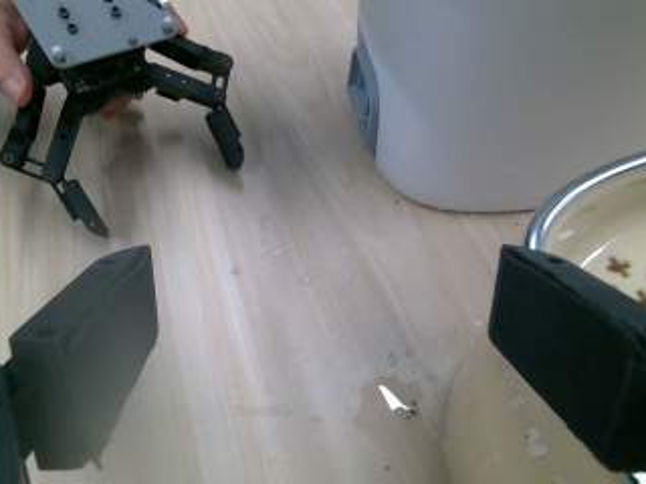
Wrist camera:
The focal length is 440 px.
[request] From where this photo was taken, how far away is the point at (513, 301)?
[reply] about 9.3 cm
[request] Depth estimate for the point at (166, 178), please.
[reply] about 29.6 cm
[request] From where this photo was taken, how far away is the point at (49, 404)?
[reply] about 6.2 cm
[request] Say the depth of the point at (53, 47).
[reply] about 19.0 cm
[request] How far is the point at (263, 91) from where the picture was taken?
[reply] about 34.8 cm
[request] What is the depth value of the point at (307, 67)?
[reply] about 36.5 cm
